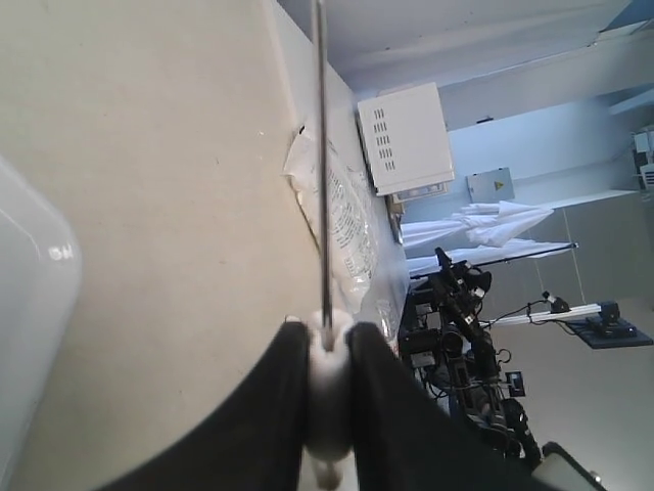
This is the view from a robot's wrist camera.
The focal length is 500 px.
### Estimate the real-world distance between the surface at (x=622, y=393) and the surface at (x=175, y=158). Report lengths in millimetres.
About 4652 millimetres

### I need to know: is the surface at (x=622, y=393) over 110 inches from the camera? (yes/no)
Yes

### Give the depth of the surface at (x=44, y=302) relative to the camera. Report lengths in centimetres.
About 23.9 centimetres

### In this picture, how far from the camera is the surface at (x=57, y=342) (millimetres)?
About 236 millimetres

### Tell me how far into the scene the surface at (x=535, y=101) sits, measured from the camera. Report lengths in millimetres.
About 4360 millimetres

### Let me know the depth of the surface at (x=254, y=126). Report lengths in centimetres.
About 62.4 centimetres

